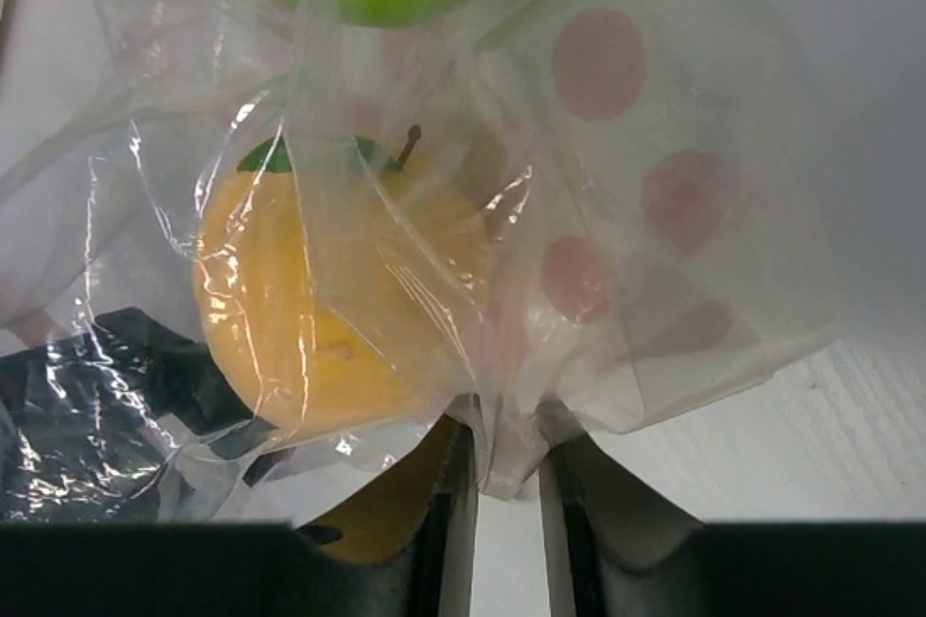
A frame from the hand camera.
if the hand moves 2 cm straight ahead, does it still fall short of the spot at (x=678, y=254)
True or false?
True.
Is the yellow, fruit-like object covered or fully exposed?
It is covered by clear, wrinkled film.
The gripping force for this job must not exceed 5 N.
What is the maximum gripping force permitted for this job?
5 N.
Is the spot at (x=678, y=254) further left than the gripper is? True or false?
False.
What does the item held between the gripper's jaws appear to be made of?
It appears to be made of thin, flexible plastic.
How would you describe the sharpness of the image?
Slightly soft and grainy.
